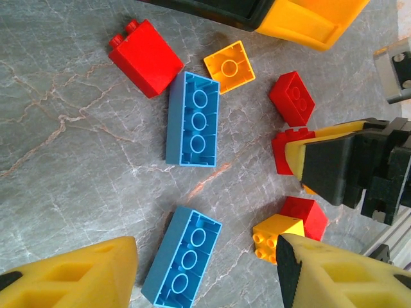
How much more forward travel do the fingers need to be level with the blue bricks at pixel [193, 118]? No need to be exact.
roughly 11 centimeters
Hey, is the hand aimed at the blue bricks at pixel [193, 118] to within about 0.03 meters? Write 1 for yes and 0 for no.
1
